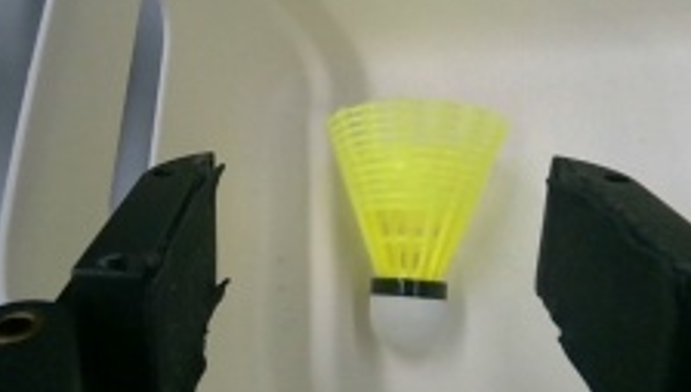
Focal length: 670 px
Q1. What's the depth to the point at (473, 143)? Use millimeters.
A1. Approximately 235 mm.

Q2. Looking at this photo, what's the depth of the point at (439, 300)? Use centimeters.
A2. Looks like 25.0 cm.

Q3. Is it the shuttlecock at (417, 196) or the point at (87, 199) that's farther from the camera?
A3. The shuttlecock at (417, 196), I'd say.

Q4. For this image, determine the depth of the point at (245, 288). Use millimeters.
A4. The depth is 242 mm.

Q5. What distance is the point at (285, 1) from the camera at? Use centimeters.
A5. Roughly 25.6 cm.

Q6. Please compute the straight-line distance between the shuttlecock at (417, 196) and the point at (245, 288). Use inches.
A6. Straight line: 2.8 in.

